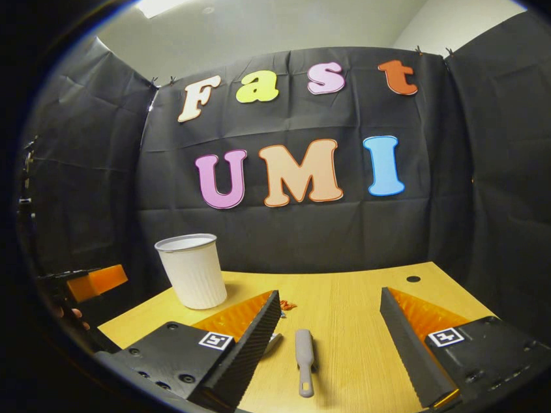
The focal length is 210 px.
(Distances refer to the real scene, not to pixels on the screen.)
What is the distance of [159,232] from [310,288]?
3.349 ft

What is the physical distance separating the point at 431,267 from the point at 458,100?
107.7 centimetres

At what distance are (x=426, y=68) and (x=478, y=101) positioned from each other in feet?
1.28

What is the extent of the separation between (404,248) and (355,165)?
51.7 cm

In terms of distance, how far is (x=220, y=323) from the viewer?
0.381ft

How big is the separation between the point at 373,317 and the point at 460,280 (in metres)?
0.76

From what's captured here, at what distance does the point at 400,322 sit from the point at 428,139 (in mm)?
1044

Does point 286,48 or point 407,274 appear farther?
point 286,48

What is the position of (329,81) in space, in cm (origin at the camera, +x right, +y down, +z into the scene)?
(24.1, -75.9, 90.3)

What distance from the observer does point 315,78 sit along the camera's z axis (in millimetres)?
921

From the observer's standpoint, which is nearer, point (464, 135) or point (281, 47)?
point (464, 135)

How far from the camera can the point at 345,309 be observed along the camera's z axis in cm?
57.4

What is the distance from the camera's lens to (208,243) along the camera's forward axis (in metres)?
0.68

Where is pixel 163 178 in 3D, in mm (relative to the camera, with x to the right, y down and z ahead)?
(-736, -187, 1195)

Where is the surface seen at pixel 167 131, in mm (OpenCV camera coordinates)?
(-752, -531, 1177)

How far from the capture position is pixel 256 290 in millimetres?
785

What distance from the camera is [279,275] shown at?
927mm

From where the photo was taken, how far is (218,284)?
0.70 metres

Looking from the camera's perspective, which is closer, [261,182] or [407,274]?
[407,274]

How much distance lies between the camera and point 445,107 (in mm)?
720

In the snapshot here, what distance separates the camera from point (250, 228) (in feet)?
3.40
